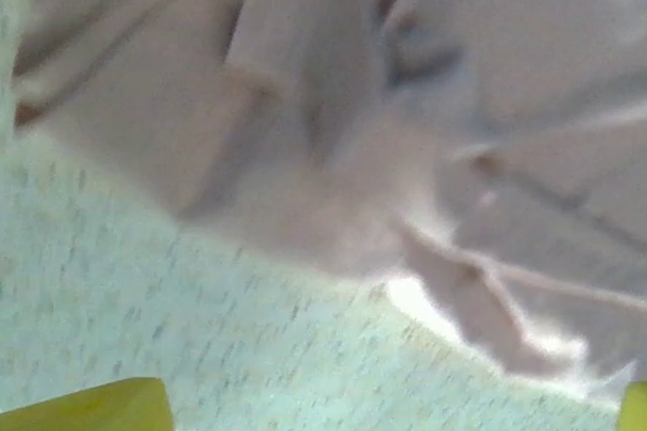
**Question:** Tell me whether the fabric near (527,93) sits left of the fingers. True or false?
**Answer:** False

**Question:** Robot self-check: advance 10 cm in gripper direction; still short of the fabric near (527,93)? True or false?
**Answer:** True

